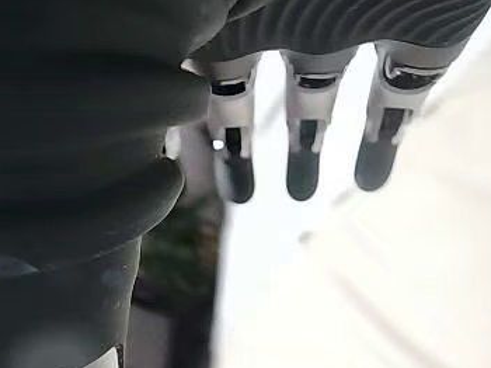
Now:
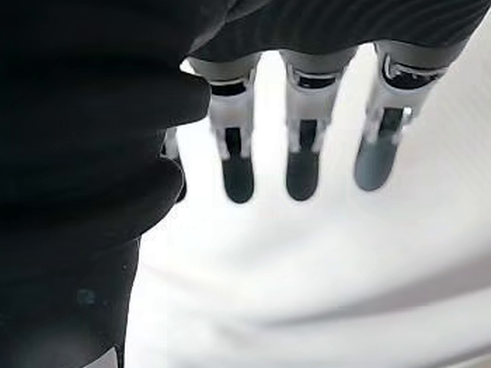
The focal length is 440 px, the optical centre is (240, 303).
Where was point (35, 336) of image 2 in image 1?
on the gripper
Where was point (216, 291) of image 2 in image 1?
out of view
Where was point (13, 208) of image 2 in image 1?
on the gripper
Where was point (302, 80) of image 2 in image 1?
on the gripper
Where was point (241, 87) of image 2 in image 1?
on the gripper
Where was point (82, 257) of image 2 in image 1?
on the gripper
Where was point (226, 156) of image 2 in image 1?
on the gripper
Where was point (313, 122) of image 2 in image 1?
on the gripper
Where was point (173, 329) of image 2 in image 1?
out of view
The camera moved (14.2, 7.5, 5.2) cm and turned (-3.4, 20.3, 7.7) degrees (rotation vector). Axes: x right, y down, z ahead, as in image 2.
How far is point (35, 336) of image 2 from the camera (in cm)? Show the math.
Same point in image 1: it moves with the camera, so can't triangulate
Estimated depth ≈ 6.2 cm
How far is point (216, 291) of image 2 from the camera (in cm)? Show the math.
Same point in image 1: out of view, so can't triangulate
Estimated depth ≈ 34.1 cm
